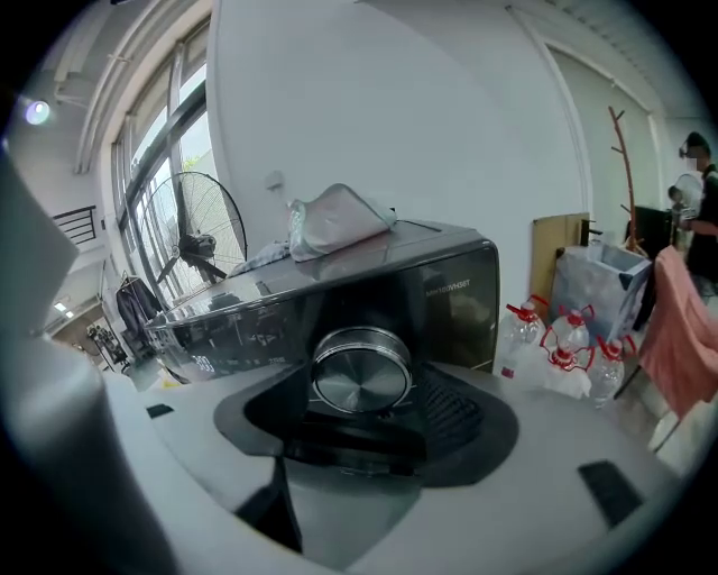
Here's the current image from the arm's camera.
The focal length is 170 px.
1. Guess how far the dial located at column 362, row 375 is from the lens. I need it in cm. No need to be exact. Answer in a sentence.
The depth of the dial located at column 362, row 375 is 9 cm.
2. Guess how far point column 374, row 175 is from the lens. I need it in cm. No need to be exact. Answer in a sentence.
The depth of point column 374, row 175 is 86 cm.
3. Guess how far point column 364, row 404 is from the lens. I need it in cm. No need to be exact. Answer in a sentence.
The depth of point column 364, row 404 is 9 cm.
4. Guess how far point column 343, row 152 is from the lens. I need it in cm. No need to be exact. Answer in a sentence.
The depth of point column 343, row 152 is 82 cm.
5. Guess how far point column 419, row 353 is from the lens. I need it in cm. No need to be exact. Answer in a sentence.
The depth of point column 419, row 353 is 10 cm.
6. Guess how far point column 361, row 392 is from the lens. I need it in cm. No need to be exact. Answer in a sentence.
The depth of point column 361, row 392 is 9 cm.
